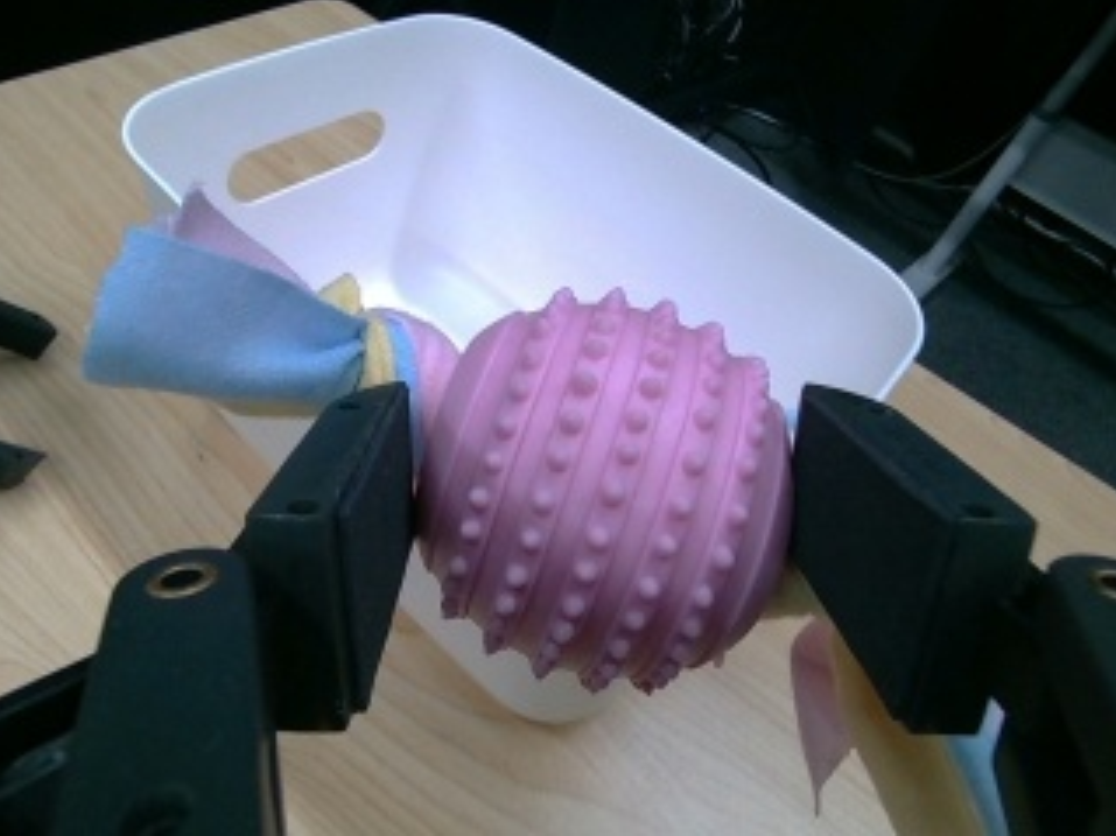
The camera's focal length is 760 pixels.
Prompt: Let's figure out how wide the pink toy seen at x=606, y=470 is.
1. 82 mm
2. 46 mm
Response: 2.

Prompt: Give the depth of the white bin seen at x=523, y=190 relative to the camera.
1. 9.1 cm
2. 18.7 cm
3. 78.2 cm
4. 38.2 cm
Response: 4.

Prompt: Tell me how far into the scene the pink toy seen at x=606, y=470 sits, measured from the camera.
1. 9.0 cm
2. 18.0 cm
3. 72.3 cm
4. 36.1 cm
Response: 1.

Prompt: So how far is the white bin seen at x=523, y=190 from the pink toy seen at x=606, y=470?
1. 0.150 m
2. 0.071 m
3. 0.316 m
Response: 3.

